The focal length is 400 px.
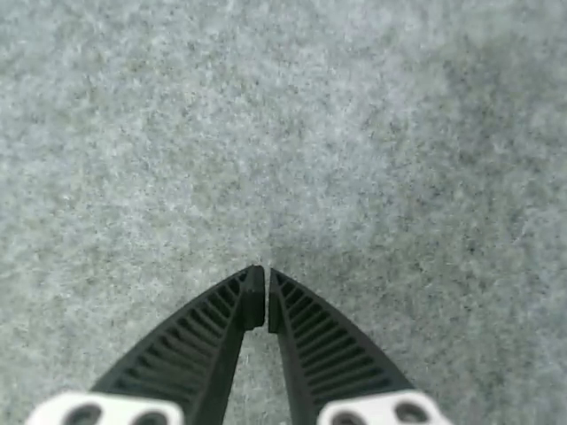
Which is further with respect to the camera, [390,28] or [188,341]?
[390,28]

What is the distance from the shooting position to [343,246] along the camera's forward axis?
13.8cm

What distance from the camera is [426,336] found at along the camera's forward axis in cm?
13.6

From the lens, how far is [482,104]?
14.3cm

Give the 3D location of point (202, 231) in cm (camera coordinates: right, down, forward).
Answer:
(-3.1, 0.6, 13.8)

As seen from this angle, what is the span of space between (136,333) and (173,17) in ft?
0.37

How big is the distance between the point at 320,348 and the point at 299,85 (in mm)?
92

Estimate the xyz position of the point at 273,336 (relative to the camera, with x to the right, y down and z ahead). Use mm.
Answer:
(-6, 41, 135)

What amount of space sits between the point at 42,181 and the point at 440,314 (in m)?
0.14

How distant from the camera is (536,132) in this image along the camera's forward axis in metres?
0.14

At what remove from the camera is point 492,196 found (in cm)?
14.0

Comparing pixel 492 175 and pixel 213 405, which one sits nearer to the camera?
pixel 213 405

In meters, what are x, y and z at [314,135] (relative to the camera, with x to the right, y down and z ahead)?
(0.008, -0.028, 0.142)

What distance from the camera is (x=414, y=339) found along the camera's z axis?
136mm

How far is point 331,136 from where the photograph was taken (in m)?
0.14

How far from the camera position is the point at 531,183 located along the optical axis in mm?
141

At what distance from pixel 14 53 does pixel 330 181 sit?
0.403 feet

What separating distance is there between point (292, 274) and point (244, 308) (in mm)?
30

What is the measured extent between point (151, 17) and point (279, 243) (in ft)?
0.31

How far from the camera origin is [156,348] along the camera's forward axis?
88 millimetres
